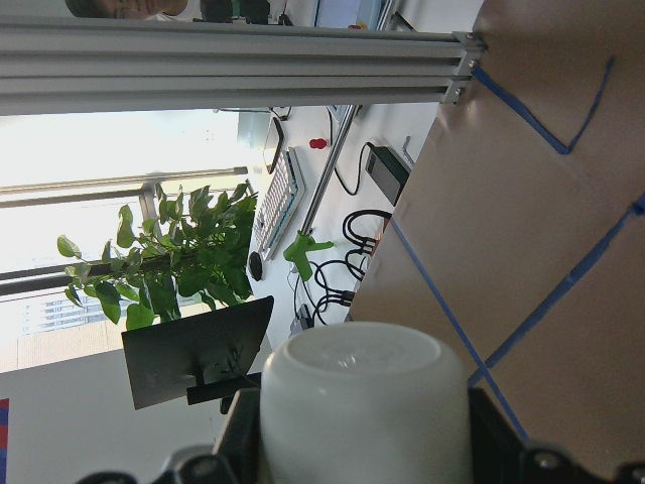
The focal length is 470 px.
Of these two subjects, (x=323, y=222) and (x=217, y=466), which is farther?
(x=323, y=222)

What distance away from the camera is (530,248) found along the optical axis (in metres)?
0.45

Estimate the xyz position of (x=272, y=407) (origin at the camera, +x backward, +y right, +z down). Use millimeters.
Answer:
(-122, -14, 43)

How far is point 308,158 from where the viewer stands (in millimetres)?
1079

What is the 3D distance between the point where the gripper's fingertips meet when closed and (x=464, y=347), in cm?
43.5

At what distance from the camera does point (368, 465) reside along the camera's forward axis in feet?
0.35

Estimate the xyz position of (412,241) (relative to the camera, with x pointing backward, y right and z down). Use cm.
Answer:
(-62.6, 11.8, -0.1)

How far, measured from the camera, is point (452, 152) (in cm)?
52.9

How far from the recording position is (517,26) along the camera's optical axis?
424 mm

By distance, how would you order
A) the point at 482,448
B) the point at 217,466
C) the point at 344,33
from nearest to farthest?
the point at 217,466 → the point at 482,448 → the point at 344,33

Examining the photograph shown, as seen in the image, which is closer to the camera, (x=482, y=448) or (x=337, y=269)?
(x=482, y=448)

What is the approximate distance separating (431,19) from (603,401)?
509 millimetres

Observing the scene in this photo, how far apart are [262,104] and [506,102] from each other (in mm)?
231

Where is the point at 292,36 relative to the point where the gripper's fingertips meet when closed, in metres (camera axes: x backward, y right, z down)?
(-0.221, -0.038, -0.224)

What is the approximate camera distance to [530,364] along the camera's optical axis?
0.47 metres

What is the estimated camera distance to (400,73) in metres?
0.44

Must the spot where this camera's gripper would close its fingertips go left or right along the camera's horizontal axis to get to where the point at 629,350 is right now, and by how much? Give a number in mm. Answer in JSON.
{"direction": "right", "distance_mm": 231}

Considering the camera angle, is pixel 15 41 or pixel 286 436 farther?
pixel 15 41

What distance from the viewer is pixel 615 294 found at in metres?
0.38

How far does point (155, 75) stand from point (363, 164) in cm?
54.4

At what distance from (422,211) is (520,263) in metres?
0.16

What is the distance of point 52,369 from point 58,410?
0.23 m

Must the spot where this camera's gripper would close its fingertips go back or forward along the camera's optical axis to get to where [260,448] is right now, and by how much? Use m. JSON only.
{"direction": "back", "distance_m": 0.031}

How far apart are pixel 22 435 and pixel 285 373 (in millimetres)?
2686

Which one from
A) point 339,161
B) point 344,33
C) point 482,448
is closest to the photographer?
point 482,448

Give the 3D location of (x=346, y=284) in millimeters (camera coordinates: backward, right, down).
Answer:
(-972, 45, 89)

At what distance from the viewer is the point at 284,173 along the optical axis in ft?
3.85
